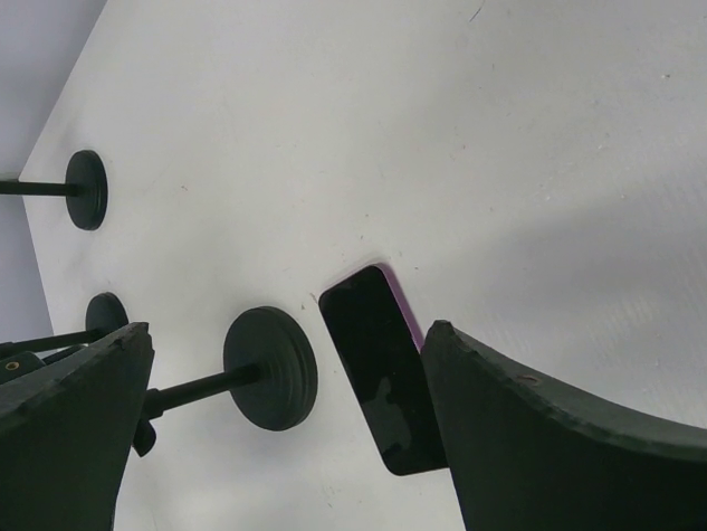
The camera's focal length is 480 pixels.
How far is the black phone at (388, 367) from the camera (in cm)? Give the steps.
Physical size ~ 14.5 cm
Edge pixels: (350, 276), (431, 470)
Size in the image = sqrt((431 - 350)**2 + (470 - 276)**2) = 210 px
Distance = focal length * physical size / size in the image = 480 * 14.5 / 210 = 33.1 cm
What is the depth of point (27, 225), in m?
0.936
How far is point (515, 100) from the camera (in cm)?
27.6
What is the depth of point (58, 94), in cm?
75.7
